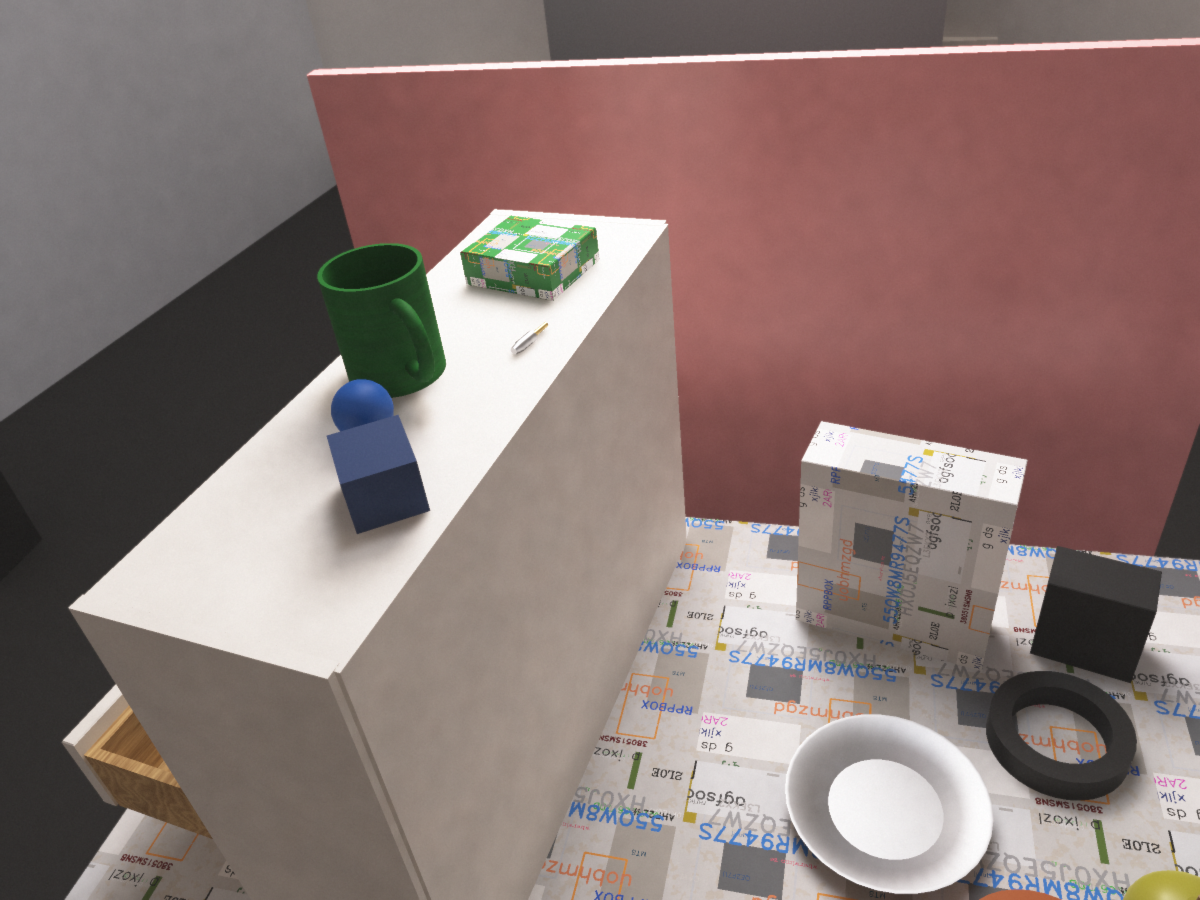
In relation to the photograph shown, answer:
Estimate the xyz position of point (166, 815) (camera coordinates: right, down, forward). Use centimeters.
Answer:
(-31.7, 26.8, 69.7)

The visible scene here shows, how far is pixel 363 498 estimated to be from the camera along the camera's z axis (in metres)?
0.518

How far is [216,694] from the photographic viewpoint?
1.647 feet

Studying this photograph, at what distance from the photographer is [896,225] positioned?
99.6 centimetres

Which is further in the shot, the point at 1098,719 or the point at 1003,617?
the point at 1003,617

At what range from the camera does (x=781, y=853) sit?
29.31 inches

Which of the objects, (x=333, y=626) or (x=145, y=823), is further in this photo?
(x=145, y=823)

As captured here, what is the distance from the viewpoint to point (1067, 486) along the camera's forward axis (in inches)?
44.92

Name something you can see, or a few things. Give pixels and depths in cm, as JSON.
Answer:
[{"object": "plug", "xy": [527, 339], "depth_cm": 66.9}]

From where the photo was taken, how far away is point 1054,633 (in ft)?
2.773

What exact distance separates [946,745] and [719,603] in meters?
0.257

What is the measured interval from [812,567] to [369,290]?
1.615 feet

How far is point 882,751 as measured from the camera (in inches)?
31.48

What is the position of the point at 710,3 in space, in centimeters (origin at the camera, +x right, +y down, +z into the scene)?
(20.3, -82.2, 175.2)

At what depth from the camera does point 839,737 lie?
806 millimetres

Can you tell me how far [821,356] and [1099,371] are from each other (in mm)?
297

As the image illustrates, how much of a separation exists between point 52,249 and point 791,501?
2.675 m

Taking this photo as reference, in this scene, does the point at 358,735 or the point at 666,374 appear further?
the point at 666,374
